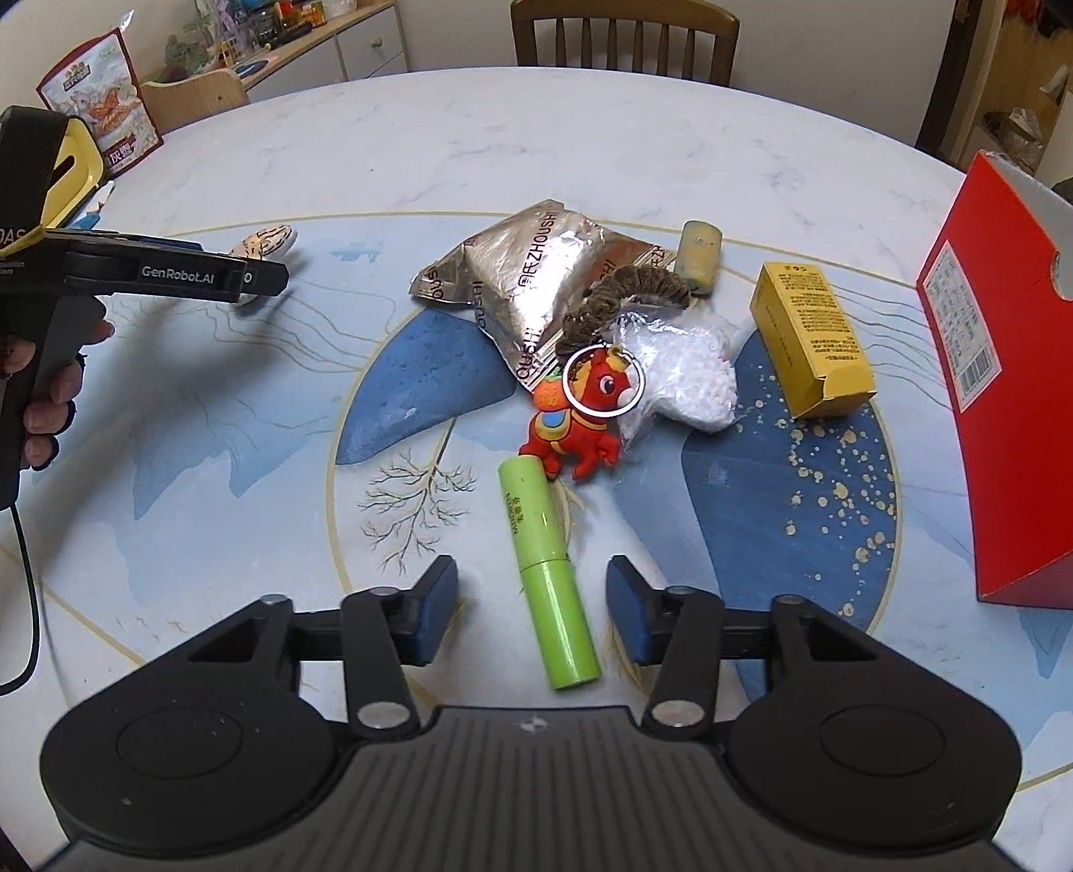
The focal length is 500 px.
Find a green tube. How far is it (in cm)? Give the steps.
Pixel: (545, 567)
Edge pixels: (521, 577), (571, 564)
Apparent size = √((571 − 521)² + (577 − 564)²) = 52 px
True size ≈ 1.7 cm
Depth = focal length × true size ÷ apparent size = 500 × 1.7 ÷ 52 = 16.3 cm
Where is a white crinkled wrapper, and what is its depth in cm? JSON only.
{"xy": [683, 349], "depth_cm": 18.3}
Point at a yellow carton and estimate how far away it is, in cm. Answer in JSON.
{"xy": [821, 364], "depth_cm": 17.4}
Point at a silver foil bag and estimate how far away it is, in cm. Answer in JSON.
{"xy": [523, 270], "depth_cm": 20.8}
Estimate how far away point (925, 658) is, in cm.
14.1
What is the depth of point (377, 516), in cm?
18.8
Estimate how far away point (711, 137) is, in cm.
32.8
